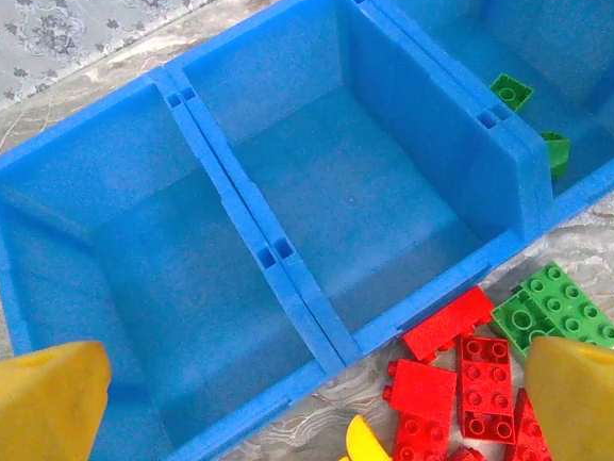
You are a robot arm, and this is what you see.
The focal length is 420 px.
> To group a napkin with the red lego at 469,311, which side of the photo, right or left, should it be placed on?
Right
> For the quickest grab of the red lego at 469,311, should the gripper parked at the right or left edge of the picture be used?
Right
